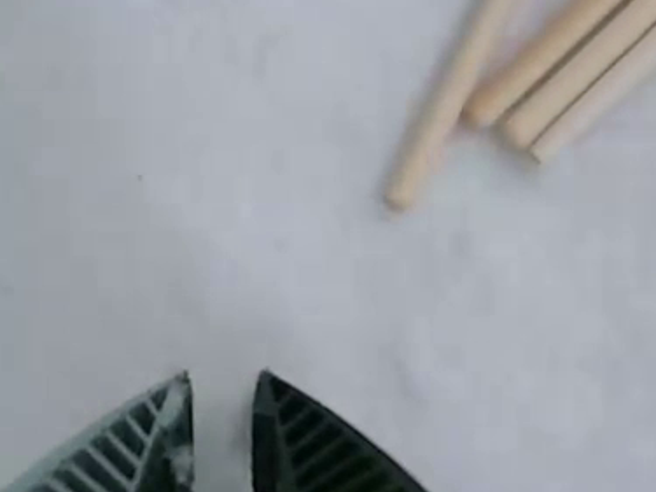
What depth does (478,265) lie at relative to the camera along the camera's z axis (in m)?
0.157

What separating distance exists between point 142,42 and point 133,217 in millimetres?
37

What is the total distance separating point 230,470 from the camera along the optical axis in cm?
15.3

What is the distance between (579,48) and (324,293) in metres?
0.066

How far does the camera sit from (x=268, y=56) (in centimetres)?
16.0

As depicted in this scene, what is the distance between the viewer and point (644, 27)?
15.2 centimetres

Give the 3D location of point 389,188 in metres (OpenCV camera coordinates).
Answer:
(0.012, -0.011, 0.158)

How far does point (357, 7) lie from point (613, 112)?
0.051m

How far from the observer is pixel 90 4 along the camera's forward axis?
0.163 meters

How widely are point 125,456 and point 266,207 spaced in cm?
6.5

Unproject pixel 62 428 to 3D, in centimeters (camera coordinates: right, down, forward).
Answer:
(-5.6, 3.9, 16.3)

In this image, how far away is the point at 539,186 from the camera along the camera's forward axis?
156mm

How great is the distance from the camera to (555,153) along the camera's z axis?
154mm

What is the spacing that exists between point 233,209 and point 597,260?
6.9cm

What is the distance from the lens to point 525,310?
0.156 metres

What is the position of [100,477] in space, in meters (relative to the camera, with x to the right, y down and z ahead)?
(-0.031, 0.032, 0.105)

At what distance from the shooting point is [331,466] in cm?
11.2

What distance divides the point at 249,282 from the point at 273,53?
47 mm
